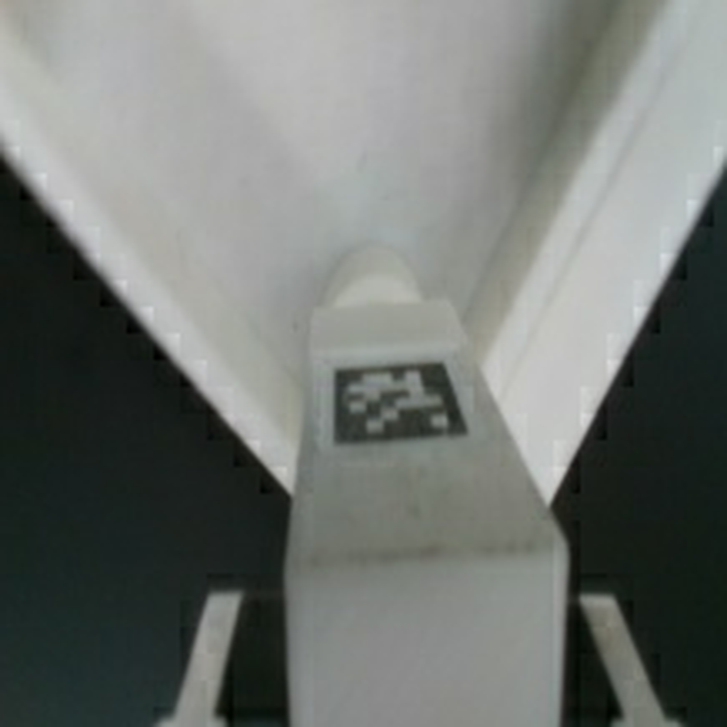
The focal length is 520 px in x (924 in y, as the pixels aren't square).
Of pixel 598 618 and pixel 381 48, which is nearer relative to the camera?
pixel 598 618

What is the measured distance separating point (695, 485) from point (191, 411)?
159 millimetres

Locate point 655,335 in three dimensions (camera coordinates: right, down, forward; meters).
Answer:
(0.089, -0.005, 0.160)

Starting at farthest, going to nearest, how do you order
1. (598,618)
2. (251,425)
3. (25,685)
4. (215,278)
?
1. (25,685)
2. (215,278)
3. (251,425)
4. (598,618)

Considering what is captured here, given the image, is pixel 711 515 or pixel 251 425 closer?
pixel 251 425

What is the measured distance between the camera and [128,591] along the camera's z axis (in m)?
0.167

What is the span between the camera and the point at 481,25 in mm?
143

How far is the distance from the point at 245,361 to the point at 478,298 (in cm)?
6.6

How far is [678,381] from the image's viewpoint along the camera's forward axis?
0.163m

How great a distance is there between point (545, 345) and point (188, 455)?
104mm

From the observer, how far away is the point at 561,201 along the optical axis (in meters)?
0.127

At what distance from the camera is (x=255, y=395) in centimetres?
13.0

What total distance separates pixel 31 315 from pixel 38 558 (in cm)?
4.4

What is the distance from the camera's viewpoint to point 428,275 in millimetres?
153

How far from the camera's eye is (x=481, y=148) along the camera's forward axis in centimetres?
14.8

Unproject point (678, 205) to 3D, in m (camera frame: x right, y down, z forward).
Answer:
(0.076, -0.021, 0.126)

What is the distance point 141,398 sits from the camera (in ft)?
0.517

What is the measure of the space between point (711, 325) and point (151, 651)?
0.607 ft

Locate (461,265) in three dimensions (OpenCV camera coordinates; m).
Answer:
(0.029, -0.016, 0.153)

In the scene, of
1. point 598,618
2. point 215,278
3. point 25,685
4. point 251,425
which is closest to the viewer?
point 598,618

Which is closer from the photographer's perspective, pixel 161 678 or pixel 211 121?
pixel 211 121

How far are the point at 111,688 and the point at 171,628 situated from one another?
0.023 m

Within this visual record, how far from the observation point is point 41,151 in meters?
0.119
